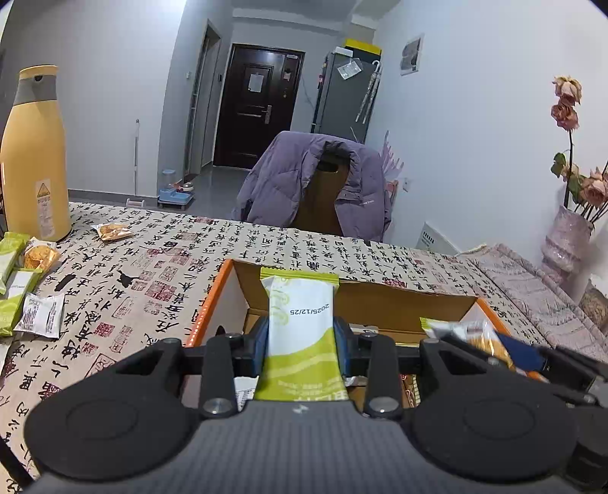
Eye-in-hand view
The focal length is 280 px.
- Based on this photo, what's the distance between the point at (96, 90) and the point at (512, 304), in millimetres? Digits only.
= 3227
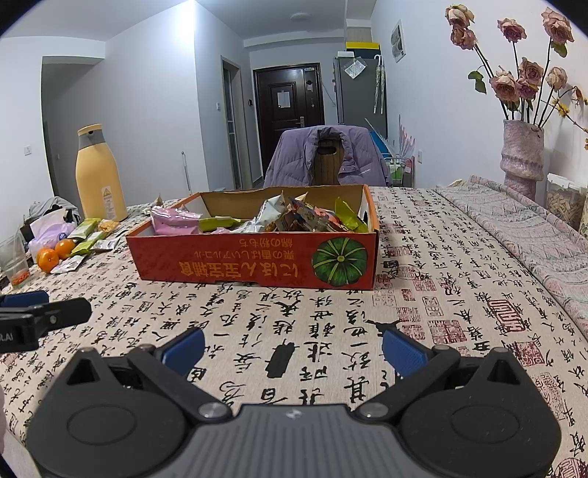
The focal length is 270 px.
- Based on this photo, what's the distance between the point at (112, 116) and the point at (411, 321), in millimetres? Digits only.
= 3690
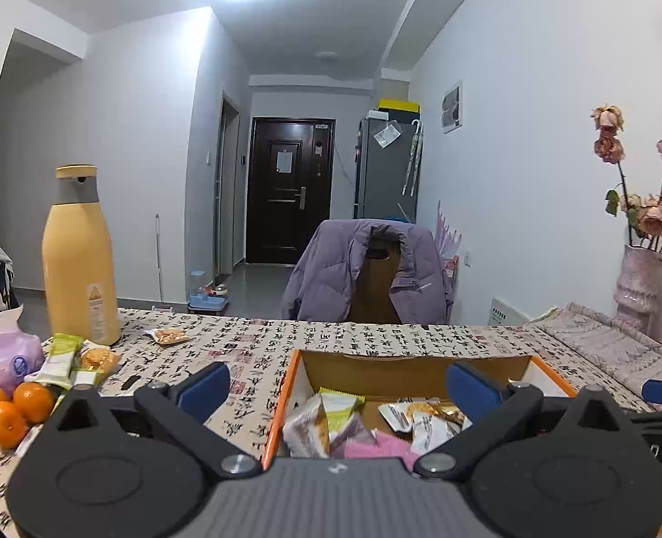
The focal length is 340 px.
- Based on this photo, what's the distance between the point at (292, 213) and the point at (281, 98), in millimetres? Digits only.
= 1674
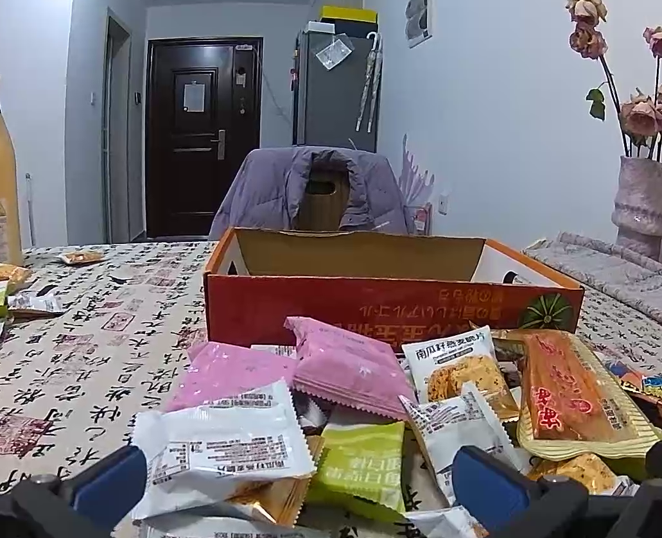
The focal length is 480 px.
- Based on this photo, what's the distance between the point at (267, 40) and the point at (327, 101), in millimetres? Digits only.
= 1910
